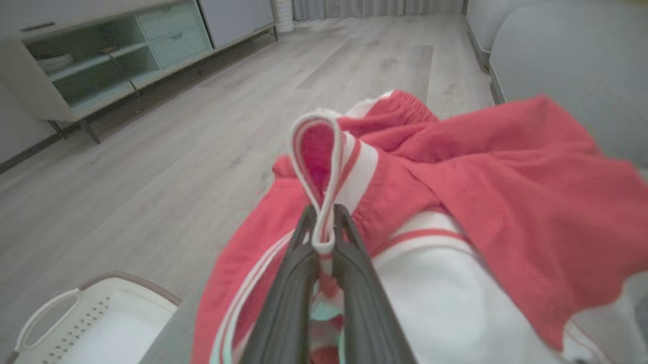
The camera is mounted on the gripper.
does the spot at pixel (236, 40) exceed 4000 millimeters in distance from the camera No
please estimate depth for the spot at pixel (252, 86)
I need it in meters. 1.554 meters
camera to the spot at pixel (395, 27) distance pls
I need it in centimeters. 239.1 centimeters
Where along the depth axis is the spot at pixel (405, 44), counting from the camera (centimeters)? 190.9 centimeters
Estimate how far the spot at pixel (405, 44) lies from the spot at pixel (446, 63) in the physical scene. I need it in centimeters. 55.2 centimeters
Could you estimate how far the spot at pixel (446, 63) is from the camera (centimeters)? 150.8 centimeters
